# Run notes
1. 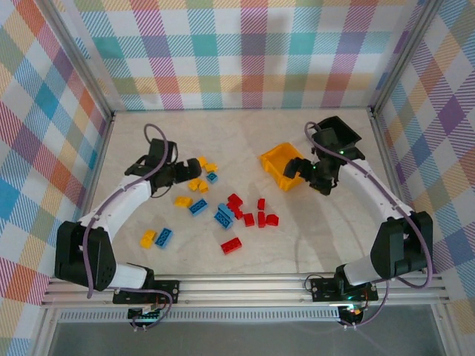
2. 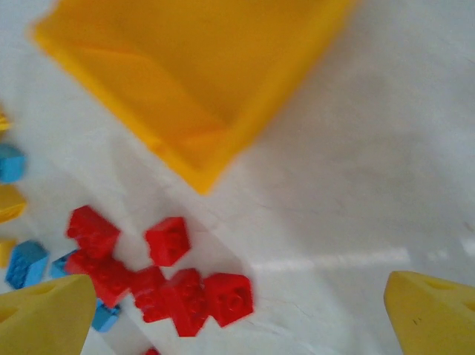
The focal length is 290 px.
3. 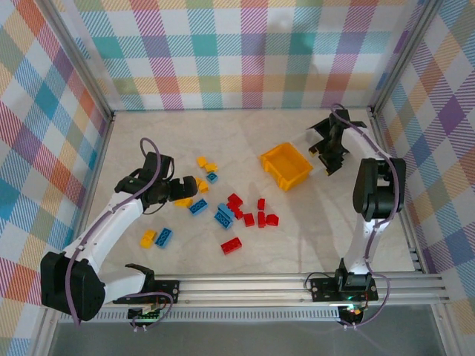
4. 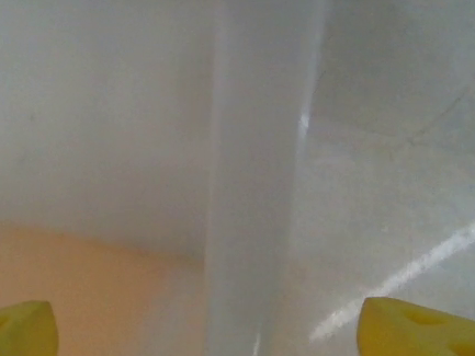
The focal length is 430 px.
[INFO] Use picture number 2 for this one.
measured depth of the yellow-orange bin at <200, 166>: 15.2 cm
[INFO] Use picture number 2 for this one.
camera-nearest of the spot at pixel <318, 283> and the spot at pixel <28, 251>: the spot at pixel <318, 283>
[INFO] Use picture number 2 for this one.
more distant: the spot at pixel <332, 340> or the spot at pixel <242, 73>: the spot at pixel <332, 340>
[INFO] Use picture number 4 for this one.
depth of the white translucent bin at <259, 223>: 13.9 cm
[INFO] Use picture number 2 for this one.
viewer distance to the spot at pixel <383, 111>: 17.7 cm
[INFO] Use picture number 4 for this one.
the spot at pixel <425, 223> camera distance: 13.4 cm
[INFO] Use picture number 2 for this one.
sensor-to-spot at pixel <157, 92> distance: 19.0 cm
